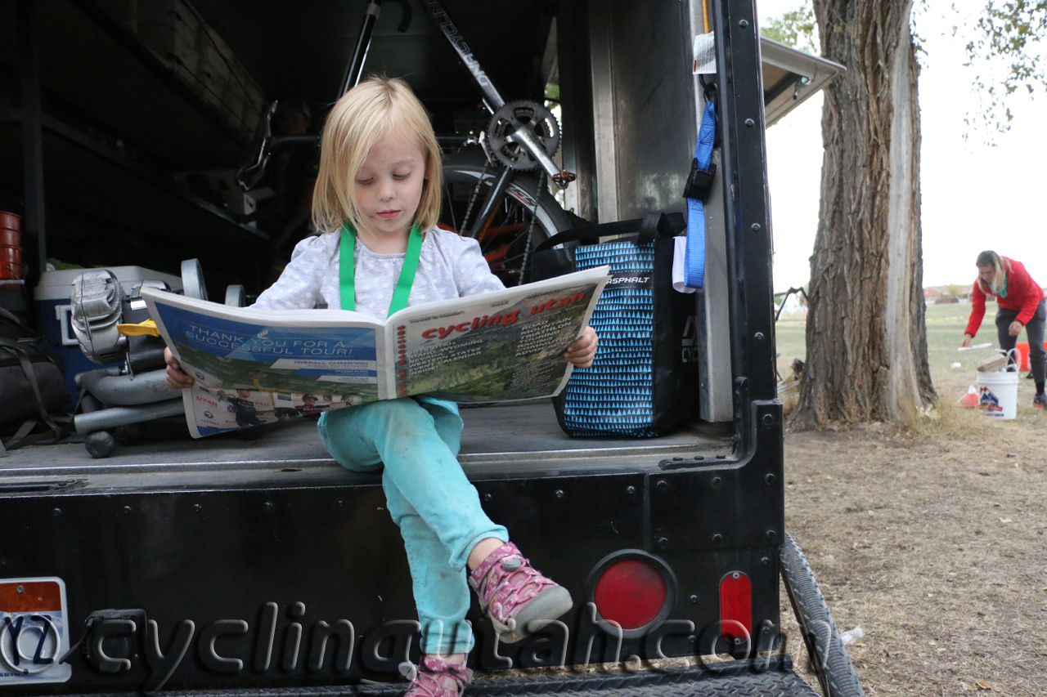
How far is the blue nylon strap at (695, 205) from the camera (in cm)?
148.6
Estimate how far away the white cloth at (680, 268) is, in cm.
160.3
